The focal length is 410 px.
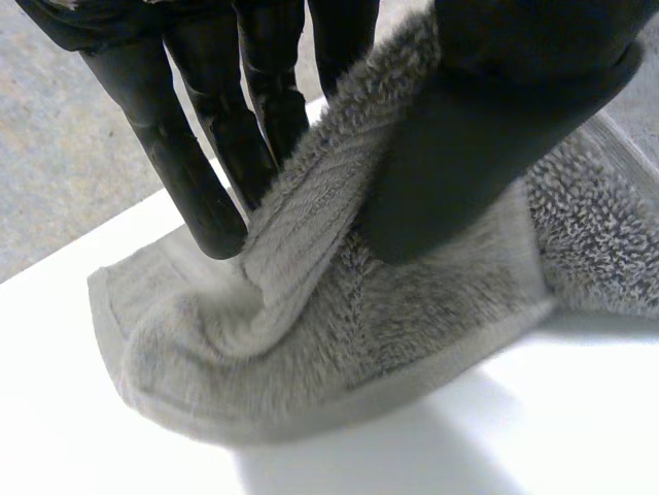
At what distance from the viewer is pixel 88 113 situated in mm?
543

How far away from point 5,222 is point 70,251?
10.3 centimetres

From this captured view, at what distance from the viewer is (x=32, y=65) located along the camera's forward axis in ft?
1.647

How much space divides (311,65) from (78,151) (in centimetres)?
37.6

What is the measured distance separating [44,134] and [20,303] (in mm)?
240

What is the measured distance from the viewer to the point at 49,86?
0.515 m

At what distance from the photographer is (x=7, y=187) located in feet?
1.720

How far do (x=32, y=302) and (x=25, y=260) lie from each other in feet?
0.652

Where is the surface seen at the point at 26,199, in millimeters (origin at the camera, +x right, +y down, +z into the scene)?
(-408, -69, 537)

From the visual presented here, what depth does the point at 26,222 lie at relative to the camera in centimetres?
54.4

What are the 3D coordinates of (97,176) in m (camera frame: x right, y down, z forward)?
(-0.331, -0.105, 0.569)

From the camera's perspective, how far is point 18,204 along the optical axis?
534 millimetres

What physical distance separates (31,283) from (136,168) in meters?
0.210

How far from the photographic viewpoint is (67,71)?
1.705 feet

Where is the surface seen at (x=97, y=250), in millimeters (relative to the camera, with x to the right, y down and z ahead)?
(-276, -1, 475)

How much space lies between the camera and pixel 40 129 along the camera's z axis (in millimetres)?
524

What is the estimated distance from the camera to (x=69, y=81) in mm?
524
